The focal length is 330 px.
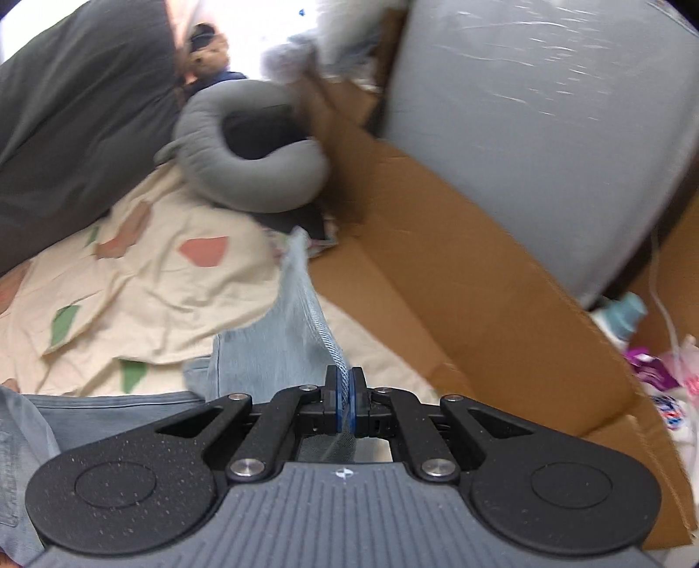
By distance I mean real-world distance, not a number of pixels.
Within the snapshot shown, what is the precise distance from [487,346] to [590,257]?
192 millimetres

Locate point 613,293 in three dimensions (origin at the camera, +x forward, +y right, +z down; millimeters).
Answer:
(352, 374, -4)

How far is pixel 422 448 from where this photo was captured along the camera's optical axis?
0.209 feet

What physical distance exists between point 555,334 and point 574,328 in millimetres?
28

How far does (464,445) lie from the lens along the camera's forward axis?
0.070 metres

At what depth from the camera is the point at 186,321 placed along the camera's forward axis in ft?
1.358

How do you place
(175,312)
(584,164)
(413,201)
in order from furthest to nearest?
1. (413,201)
2. (175,312)
3. (584,164)

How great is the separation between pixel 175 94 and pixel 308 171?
12.73 inches

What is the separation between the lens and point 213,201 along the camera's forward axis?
496mm

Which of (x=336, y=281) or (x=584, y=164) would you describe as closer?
(x=584, y=164)

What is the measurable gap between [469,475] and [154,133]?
65.2 cm

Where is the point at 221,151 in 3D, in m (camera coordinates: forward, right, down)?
(0.459, -0.207, -0.233)

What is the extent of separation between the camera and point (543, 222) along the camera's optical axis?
34.6 cm

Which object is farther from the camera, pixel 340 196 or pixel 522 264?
pixel 340 196

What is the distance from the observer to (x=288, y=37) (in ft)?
1.426

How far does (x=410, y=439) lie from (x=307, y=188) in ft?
1.702

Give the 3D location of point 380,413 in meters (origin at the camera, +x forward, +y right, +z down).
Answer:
(0.093, 0.009, 0.035)

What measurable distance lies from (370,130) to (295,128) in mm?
148

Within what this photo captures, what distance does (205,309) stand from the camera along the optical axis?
43.4 centimetres

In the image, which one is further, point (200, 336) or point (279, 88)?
point (279, 88)

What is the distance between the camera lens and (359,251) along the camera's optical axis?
2.048ft

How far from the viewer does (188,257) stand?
1.475 ft

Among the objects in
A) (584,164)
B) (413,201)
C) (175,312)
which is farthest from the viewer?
(413,201)
